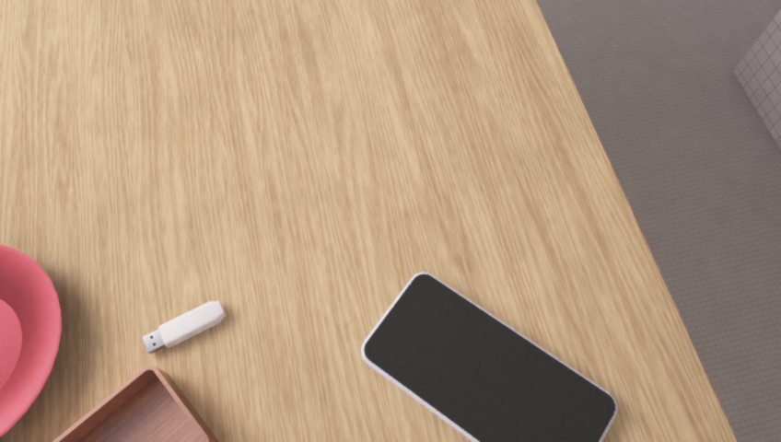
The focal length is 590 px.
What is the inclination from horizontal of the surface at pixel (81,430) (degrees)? around 89 deg
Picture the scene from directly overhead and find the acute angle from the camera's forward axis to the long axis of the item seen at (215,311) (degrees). around 64 deg
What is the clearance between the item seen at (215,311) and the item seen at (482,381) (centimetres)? around 9 centimetres
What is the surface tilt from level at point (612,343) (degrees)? around 0 deg
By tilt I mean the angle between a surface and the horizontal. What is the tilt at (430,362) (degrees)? around 0 deg
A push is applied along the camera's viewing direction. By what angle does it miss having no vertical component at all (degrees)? around 65 deg
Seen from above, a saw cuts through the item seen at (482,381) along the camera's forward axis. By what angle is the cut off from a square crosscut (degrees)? around 36 deg
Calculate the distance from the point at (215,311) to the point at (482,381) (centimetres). around 18 centimetres
